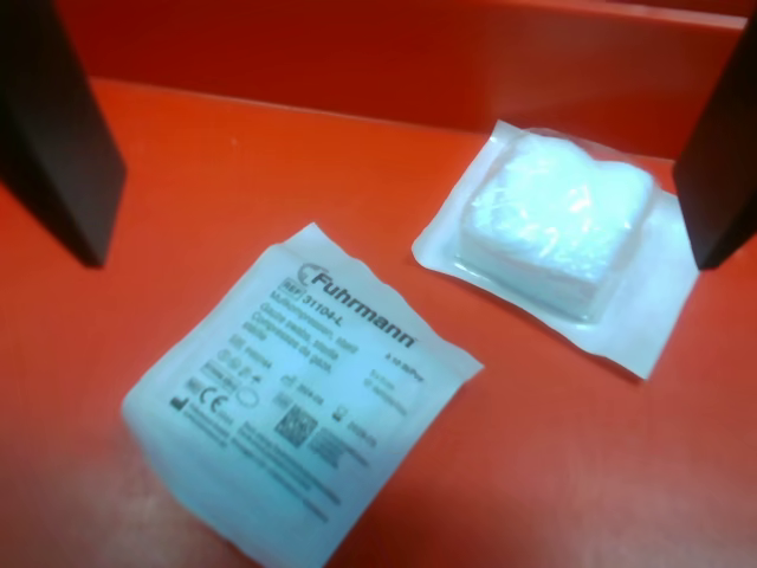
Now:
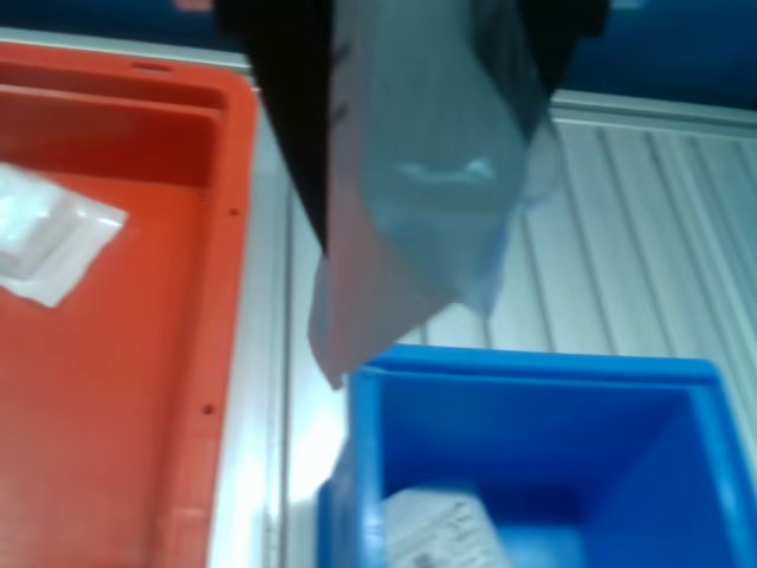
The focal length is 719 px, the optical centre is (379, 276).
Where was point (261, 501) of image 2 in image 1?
out of view
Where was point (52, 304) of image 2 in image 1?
[640, 372]
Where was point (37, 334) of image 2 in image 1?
[624, 423]
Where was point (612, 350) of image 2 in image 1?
out of view
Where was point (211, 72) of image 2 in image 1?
out of view
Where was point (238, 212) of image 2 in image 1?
out of view
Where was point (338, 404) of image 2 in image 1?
out of view
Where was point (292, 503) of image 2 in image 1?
out of view
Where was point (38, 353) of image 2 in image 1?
[633, 460]
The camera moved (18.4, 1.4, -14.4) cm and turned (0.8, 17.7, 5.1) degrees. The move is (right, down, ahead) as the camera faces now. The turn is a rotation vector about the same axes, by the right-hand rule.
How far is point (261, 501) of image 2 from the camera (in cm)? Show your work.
Match in image 1: out of view, so can't triangulate
Estimated depth ≈ 35.4 cm
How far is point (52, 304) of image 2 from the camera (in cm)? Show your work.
Match in image 1: (640, 372)
Lens distortion: small
Without the rotation = (640, 372) rotated by (-0.8, -17.7, -5.1) degrees = (415, 363)
Shift in x = 415 − 52 = 363 px
Pixels from centre = 415 − 379 = 36 px
Depth = (focal length × move right − pixels from centre × move ahead) ÷ shift = (719 × 18.4 − 36 × (-14.4)) ÷ 363 = (13229.6 − (-518.4)) ÷ 363 = 13748 ÷ 363 = 37.9 cm
